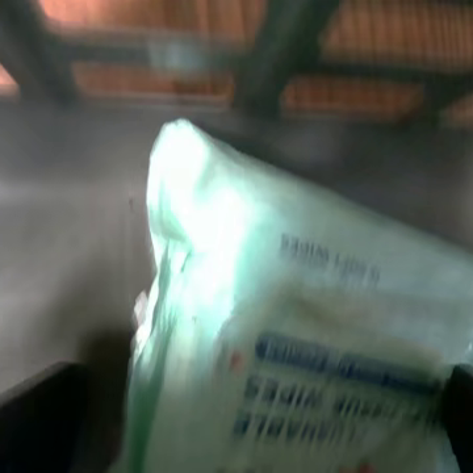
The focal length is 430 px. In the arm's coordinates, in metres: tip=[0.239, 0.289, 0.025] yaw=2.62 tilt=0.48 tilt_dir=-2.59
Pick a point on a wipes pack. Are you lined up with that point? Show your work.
Wipes pack: pixel (321, 309)
Where the gripper would land: (253, 388)
Error right in the image: about 0.009 m
Error up in the image: about 0.020 m
Image right, in the arm's axes = (cos(yaw), sin(yaw)) = (cos(2.62), sin(2.62)) = (-0.867, 0.498)
Image up, in the arm's axes = (-sin(yaw), cos(yaw)) = (-0.498, -0.867)
Move = error right * image right + error up * image up = 0.009 * (-0.867, 0.498) + 0.020 * (-0.498, -0.867) = (-0.018, -0.013) m
New position = tip + move = (0.239, 0.289) + (-0.018, -0.013) = (0.221, 0.276) m
Distance to move = sqrt((-0.018)^2 + (-0.013)^2) = 0.022 m
Lined up (within 0.02 m)? 0.022 >= 0.02, so no
